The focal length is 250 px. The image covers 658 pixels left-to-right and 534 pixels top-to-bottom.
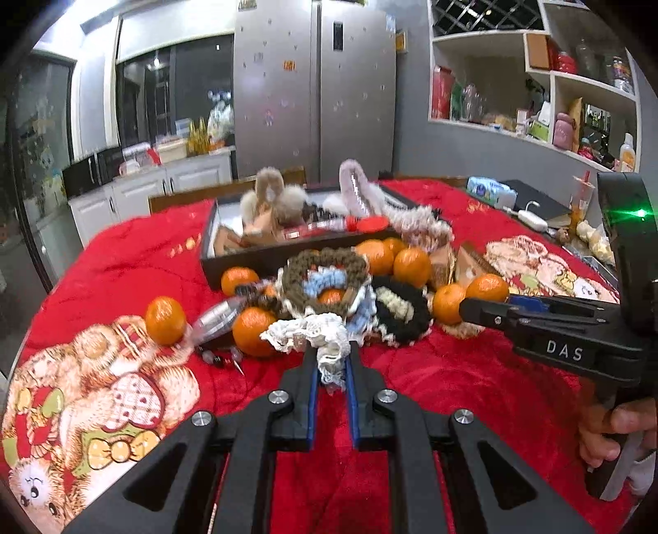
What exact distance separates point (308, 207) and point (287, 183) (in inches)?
17.58

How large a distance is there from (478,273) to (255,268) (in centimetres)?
22.5

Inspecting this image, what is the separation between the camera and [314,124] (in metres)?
1.105

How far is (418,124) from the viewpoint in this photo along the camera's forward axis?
3.659 ft

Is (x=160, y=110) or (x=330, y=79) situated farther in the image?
(x=160, y=110)

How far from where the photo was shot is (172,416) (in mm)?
128

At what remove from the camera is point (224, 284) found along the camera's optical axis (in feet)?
0.717

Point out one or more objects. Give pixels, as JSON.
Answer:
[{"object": "white lace scrunchie", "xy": [317, 335]}]

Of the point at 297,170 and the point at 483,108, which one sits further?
the point at 483,108

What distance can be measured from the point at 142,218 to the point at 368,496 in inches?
24.97

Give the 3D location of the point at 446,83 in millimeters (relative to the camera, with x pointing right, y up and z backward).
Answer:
(582, 995, -861)

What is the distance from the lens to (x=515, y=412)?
0.422ft

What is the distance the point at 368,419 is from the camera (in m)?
0.069

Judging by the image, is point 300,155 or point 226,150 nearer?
point 300,155

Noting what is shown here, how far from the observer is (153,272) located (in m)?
0.271

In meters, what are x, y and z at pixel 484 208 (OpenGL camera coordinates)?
(0.365, 0.175, -0.497)

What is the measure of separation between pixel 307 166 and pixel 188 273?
1133 millimetres

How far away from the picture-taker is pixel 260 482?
41 millimetres
